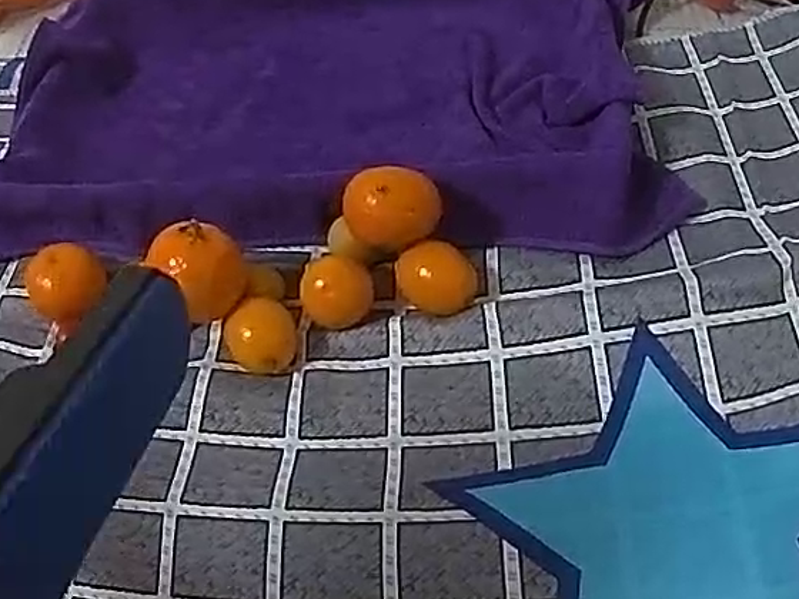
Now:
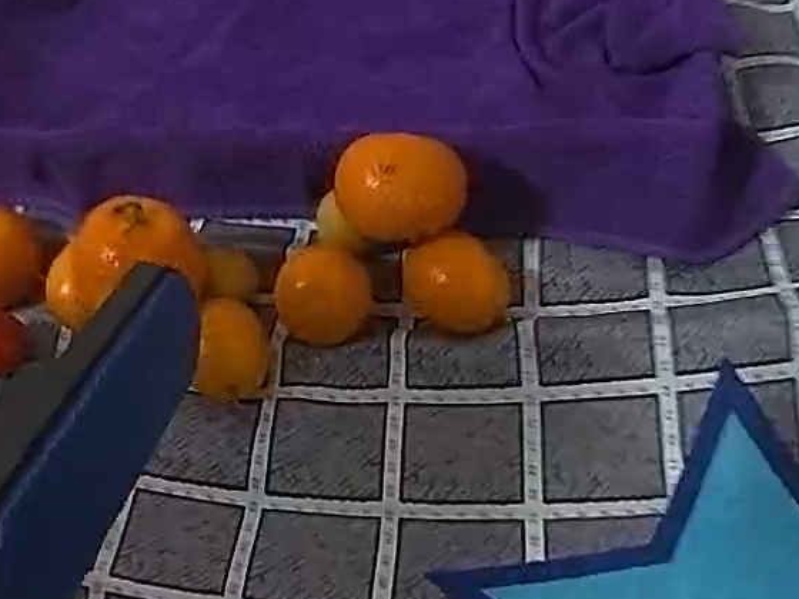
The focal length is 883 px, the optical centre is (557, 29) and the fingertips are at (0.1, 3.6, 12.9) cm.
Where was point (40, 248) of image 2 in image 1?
[107, 276]
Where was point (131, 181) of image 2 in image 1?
[185, 214]
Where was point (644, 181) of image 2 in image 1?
[574, 200]
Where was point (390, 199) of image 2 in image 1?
[385, 215]
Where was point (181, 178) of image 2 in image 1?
[219, 217]
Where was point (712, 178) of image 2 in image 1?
[627, 195]
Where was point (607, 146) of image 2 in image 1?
[544, 176]
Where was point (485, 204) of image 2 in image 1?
[455, 222]
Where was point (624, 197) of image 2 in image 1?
[559, 212]
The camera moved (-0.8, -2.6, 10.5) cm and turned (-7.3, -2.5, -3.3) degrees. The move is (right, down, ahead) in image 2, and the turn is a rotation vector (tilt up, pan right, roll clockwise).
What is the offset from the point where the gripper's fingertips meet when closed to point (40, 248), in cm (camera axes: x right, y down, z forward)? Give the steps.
In image 1: (107, 276)
Lens distortion: large, but it mostly cancels out here
Corrected for the turn = (107, 276) rotated by (7.3, 2.5, 3.3) degrees = (155, 131)
Parallax in y = 131 − 248 = -117 px
Pixels from centre = 131 − 29 = 102 px
Depth = (focal length × move down − pixels from centre × move ahead) / parallax = (883 × (-2.6) − 102 × 10.5) / (-117) = (-2295.8 − 1071) / (-117) = -3366.8 / (-117) = 28.8 cm
Right of the camera ≈ -19.8 cm
Down from the camera ≈ 8.4 cm
From the fingertips = (right, down, depth) − fingertips = (-19.8, 8.4, 28.8) − (0.1, 3.6, 12.9) = (-19.9, 4.8, 15.9) cm
Would the fingertips close on that exact spot? no
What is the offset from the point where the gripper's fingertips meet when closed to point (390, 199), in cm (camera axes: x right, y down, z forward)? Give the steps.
In image 1: (385, 215)
Lens distortion: small
Corrected for the turn = (385, 215) rotated by (7.3, 2.5, 3.3) degrees = (420, 90)
Parallax in y = 90 − 199 = -109 px
Pixels from centre = 90 − 29 = 61 px
Depth = (focal length × move down − pixels from centre × move ahead) / parallax = (883 × (-2.6) − 61 × 10.5) / (-109) = (-2295.8 − 640.5) / (-109) = -2936.3 / (-109) = 26.9 cm
Right of the camera ≈ -5.2 cm
Down from the camera ≈ 5.4 cm
From the fingertips = (right, down, depth) − fingertips = (-5.2, 5.4, 26.9) − (0.1, 3.6, 12.9) = (-5.3, 1.8, 14.0) cm
Would the fingertips close on that exact spot? no
